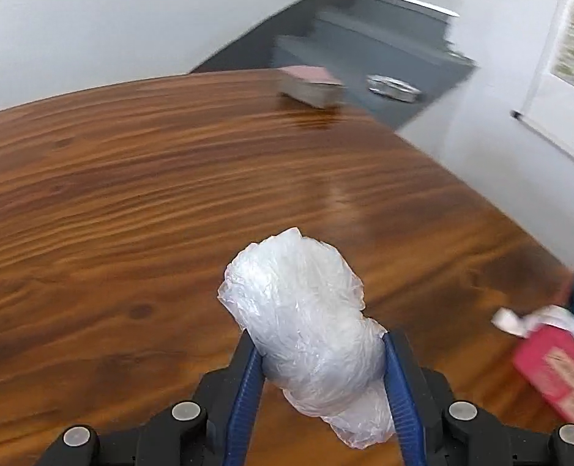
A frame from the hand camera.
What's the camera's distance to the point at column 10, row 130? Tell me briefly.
The depth is 17.6 inches.

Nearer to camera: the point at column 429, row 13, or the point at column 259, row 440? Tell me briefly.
the point at column 259, row 440

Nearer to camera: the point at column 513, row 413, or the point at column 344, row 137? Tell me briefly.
The point at column 513, row 413 is closer.

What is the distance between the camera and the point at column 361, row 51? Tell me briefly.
Its depth is about 61.7 inches.

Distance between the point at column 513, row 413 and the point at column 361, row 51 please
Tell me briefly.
Somewhere around 65.9 inches.

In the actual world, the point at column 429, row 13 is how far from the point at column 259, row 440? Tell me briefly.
Estimated: 71.9 inches.

